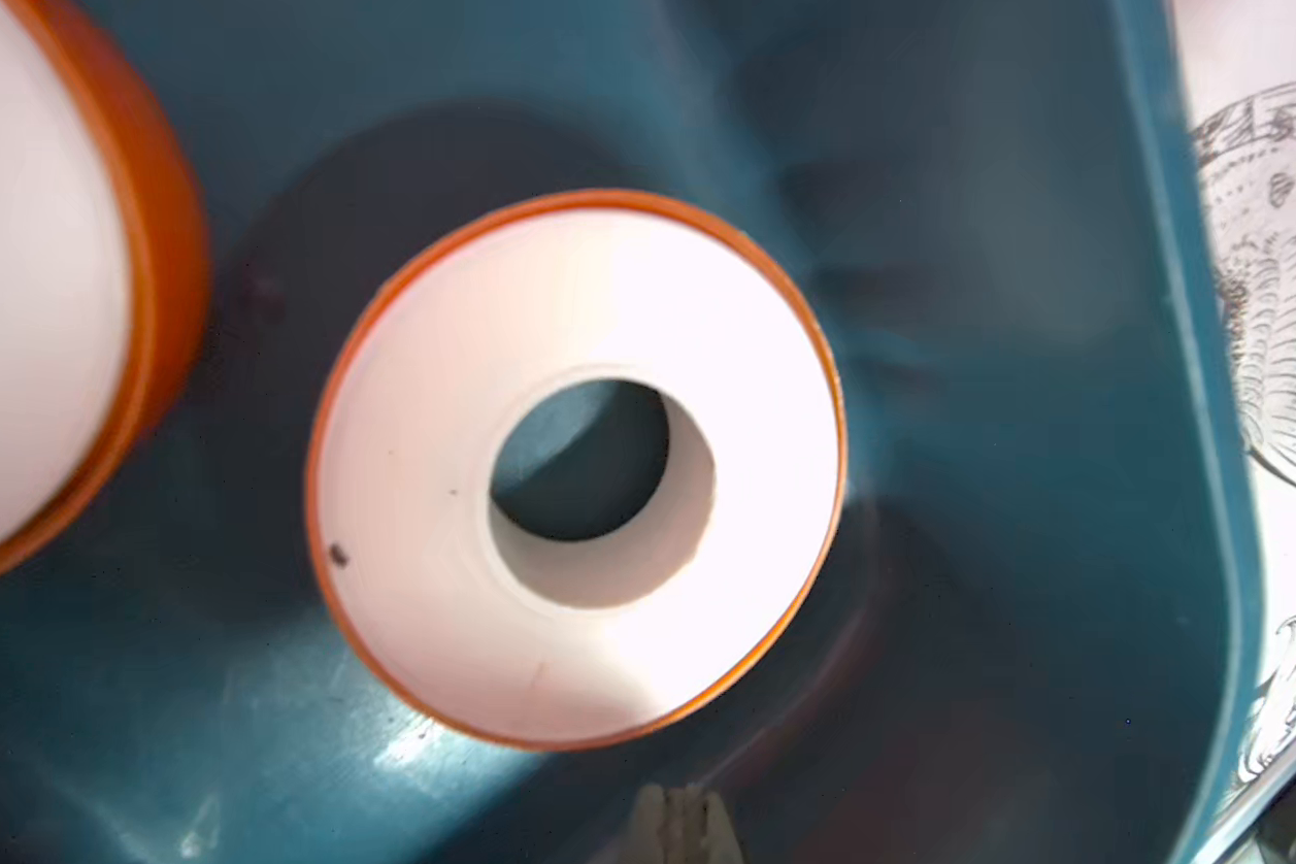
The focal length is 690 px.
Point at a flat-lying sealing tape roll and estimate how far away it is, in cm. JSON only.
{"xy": [550, 643], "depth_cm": 8.9}
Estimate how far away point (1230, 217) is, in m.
0.153
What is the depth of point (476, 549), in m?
0.084
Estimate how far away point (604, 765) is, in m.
0.130
